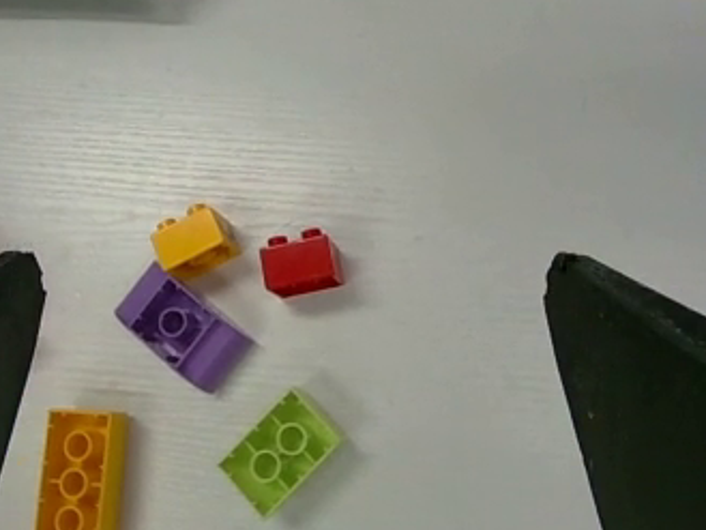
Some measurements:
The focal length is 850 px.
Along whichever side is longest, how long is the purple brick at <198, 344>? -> 0.058m
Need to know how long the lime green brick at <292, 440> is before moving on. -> 0.048m
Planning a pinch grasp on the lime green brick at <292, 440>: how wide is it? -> 0.030m
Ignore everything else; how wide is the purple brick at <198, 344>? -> 0.033m
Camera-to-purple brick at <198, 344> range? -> 0.385m
